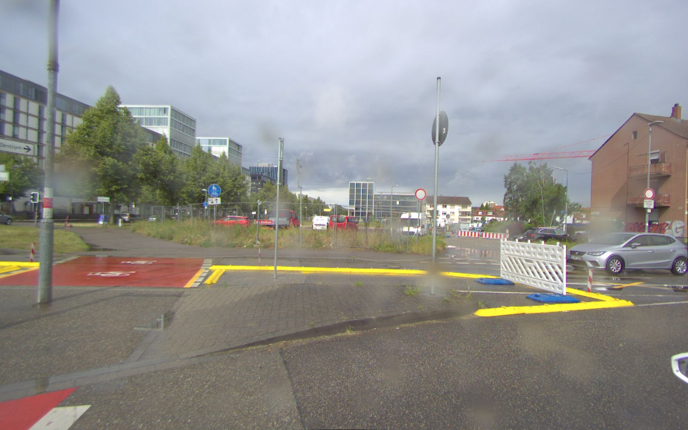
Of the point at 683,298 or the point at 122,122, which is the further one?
the point at 122,122

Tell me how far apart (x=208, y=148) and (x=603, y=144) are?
56.8 meters

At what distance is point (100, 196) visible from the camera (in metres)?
35.7

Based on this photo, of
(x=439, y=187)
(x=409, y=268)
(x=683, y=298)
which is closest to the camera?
(x=683, y=298)

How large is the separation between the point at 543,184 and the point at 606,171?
23656 millimetres

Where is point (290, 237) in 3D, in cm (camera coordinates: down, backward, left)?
(86, -1632, 261)

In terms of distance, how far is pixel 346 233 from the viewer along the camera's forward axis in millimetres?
16388

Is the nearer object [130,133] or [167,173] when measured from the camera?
[130,133]

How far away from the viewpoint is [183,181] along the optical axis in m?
50.6

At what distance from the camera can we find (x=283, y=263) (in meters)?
10.0

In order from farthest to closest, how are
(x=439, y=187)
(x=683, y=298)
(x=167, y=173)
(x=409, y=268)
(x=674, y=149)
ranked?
(x=167, y=173) → (x=674, y=149) → (x=439, y=187) → (x=409, y=268) → (x=683, y=298)

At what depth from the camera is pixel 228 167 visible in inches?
2669

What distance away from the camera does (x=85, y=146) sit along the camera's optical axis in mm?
35737

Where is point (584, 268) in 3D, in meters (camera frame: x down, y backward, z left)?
(1.04, -7.52, -5.07)

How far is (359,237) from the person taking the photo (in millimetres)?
16486

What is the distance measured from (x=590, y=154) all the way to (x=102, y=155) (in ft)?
177

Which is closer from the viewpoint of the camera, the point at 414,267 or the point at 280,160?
the point at 280,160

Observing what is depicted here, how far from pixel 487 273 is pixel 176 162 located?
49.9 m

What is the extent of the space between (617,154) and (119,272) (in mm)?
46323

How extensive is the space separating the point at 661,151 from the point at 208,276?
142ft

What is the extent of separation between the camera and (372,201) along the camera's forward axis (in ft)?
58.1

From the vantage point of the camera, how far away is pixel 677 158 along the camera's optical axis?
32655 millimetres

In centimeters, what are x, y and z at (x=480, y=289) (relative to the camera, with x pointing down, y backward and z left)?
(149, -759, -287)
